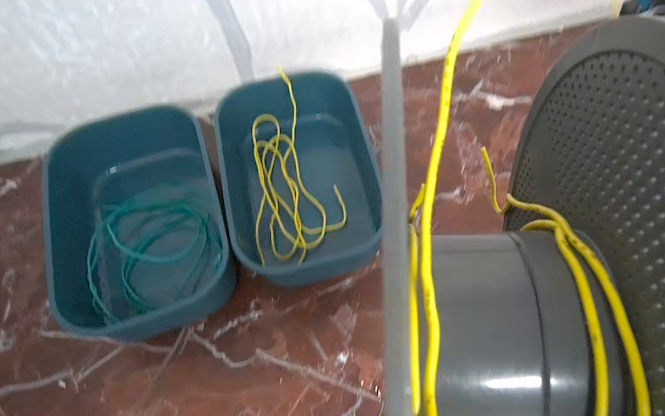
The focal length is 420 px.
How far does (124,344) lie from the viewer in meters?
0.48

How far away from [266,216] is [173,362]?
177mm

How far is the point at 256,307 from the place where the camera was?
479mm

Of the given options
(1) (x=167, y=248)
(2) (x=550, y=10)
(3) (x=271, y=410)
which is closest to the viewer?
(3) (x=271, y=410)

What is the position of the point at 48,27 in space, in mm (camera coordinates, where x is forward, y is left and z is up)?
(551, 299, 177)

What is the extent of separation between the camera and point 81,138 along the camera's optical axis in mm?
546

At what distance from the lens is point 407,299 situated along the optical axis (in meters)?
0.07

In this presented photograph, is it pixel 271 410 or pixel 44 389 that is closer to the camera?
pixel 271 410

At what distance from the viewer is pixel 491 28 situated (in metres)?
0.68

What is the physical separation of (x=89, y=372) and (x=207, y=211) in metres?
0.20

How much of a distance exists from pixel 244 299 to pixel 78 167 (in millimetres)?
241

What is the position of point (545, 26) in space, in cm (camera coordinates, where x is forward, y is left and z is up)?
(66.2, -34.5, 27.2)

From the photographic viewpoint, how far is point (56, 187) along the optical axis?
518 mm

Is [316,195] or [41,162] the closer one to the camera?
[316,195]

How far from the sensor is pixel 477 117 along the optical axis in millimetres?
579

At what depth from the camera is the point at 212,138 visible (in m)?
0.59

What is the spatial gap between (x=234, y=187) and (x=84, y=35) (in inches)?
9.54

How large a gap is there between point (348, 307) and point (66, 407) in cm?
28.9

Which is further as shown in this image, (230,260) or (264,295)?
(264,295)

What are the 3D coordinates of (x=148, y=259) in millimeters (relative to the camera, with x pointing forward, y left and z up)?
(519, 200, -58)

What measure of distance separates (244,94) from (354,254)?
24.7 centimetres

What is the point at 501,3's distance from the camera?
0.65 m

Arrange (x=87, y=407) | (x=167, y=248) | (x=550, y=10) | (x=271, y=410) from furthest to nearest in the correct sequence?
1. (x=550, y=10)
2. (x=167, y=248)
3. (x=87, y=407)
4. (x=271, y=410)
